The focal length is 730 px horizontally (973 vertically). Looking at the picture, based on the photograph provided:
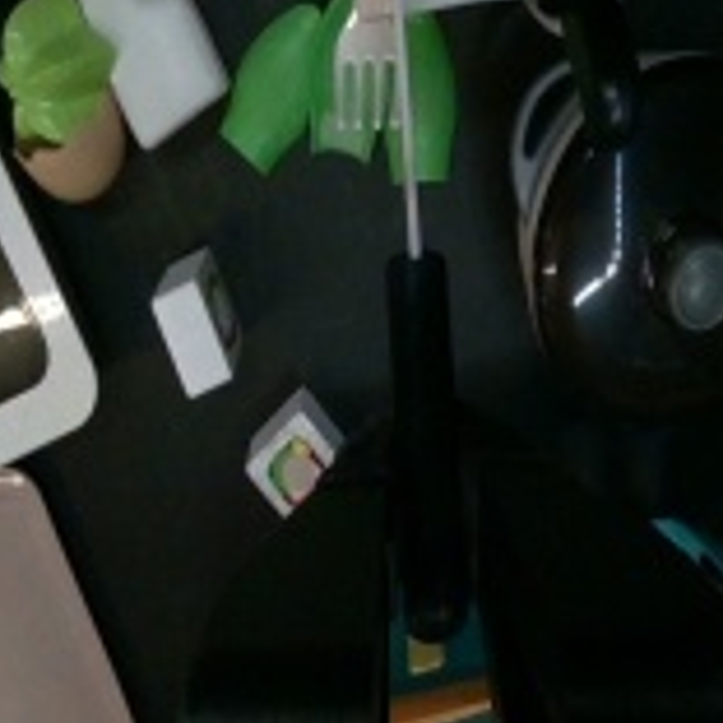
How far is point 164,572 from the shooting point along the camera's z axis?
0.381 meters

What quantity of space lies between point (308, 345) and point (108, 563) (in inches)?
5.48

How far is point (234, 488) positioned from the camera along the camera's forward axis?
0.367 m

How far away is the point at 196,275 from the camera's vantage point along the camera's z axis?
30.2 centimetres

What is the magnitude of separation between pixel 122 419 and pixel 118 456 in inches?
0.62

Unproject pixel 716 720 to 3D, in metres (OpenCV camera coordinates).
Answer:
(0.035, 0.027, 0.071)

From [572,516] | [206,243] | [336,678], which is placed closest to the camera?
[336,678]

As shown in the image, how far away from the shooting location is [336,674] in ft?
0.243

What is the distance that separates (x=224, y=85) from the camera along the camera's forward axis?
0.290 meters

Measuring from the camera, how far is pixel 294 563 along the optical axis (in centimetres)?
9.1

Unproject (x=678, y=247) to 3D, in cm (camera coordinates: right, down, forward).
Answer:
(11.3, -3.0, 25.4)

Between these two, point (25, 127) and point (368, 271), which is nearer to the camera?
point (25, 127)

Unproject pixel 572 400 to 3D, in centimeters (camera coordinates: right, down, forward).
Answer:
(10.4, 1.5, 35.4)

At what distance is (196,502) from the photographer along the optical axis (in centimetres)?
36.9

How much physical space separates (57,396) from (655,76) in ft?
0.837

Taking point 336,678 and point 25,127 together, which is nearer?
point 336,678

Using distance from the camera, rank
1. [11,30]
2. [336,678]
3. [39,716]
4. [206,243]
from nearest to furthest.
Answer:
1. [336,678]
2. [11,30]
3. [206,243]
4. [39,716]

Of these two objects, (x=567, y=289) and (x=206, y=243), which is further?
(x=206, y=243)

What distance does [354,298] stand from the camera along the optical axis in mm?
338

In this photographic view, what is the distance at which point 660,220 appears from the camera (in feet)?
0.859

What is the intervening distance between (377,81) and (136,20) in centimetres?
9.4

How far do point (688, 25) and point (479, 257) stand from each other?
11.5cm

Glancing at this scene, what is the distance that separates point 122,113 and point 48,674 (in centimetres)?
23.9
